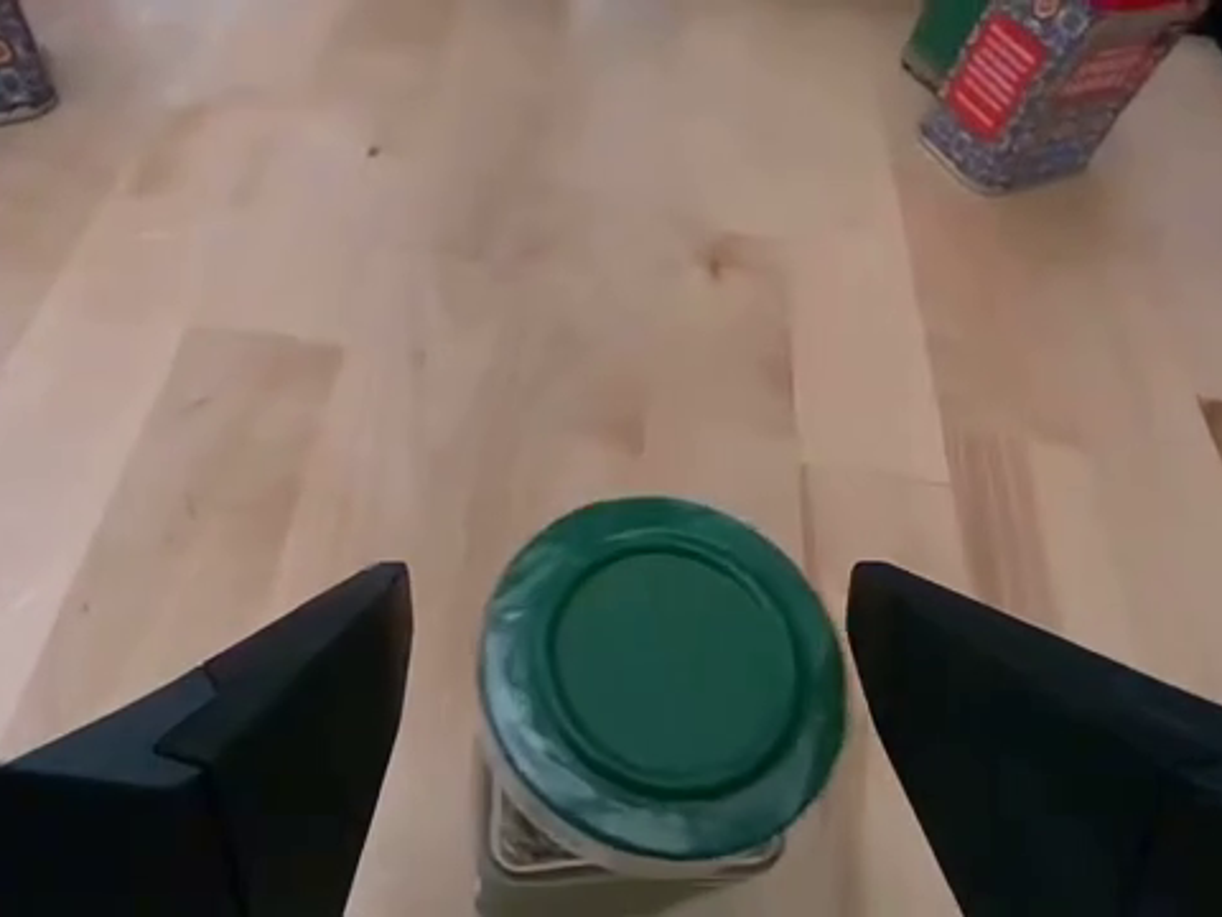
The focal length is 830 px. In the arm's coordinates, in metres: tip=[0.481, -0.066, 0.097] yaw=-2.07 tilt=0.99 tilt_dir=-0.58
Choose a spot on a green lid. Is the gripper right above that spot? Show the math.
Green lid: pixel (663, 668)
Going straight down, the gripper lands at: (625, 610)
Error right in the picture ≈ 0.001 m
Error up in the picture ≈ -0.012 m
Picture right, in the arm's axes = (cos(yaw), sin(yaw)) = (cos(-2.07), sin(-2.07)) = (-0.479, -0.878)
Picture up, in the arm's axes = (-sin(yaw), cos(yaw)) = (0.878, -0.479)
Move = error right · picture right + error up · picture up = 0.001 · (-0.479, -0.878) + (-0.012) · (0.878, -0.479) = (-0.011, 0.005) m
Target = tip + move = (0.481, -0.066) + (-0.011, 0.005) = (0.470, -0.061) m
Distance to move = √((-0.011)² + 0.005²) = 0.012 m
Lined up (within 0.02 m)? 0.012 < 0.02, so yes
